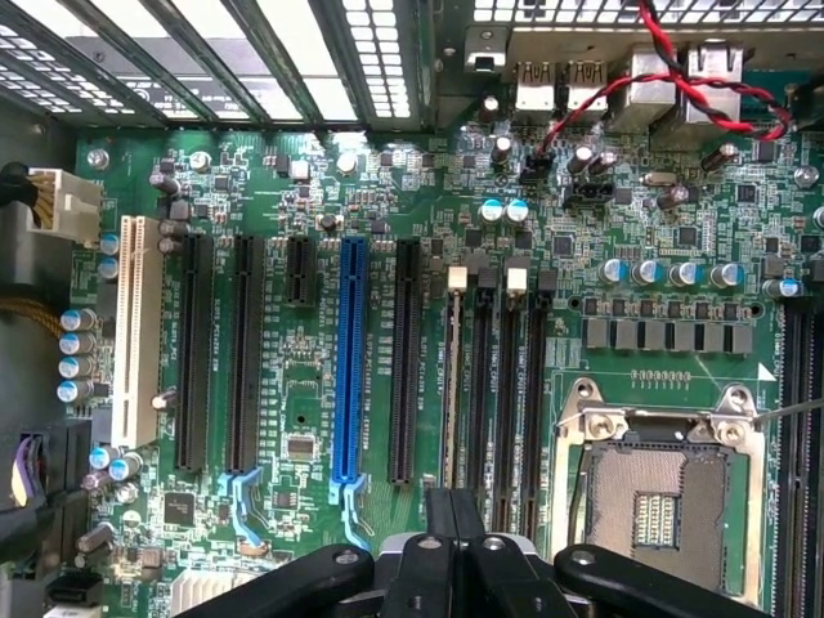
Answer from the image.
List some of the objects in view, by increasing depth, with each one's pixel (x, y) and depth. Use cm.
white power connector: [76, 201], 18.3 cm
green motherboard: [365, 325], 19.3 cm

